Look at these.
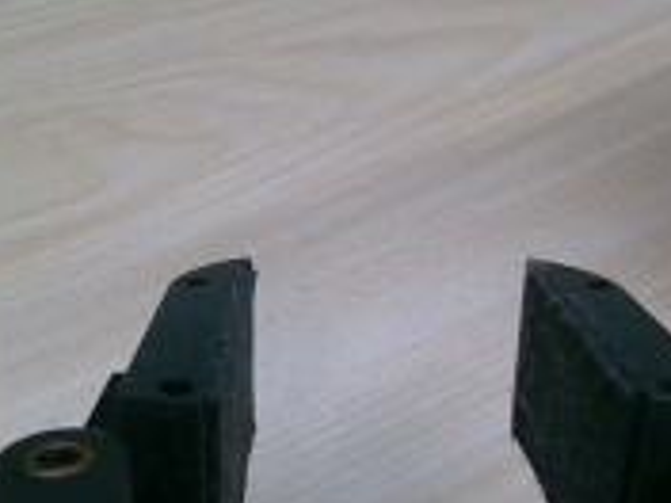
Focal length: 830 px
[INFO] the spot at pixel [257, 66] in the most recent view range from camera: 9 inches
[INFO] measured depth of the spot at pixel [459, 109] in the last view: 9 inches
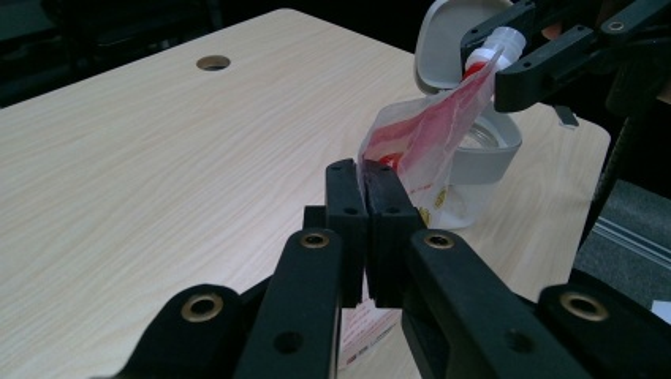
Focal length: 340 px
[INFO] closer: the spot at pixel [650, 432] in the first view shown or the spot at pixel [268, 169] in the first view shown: the spot at pixel [650, 432] in the first view shown
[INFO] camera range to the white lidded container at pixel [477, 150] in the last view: 10 inches
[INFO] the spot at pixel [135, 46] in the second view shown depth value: 42 inches
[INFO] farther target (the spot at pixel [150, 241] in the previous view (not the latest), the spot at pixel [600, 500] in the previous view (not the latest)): the spot at pixel [150, 241] in the previous view (not the latest)
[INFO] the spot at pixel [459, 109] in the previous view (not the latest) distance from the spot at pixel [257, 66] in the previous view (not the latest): 2 inches
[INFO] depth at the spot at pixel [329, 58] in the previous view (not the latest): 9 inches
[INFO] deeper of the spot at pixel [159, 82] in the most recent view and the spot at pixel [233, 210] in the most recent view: the spot at pixel [159, 82] in the most recent view
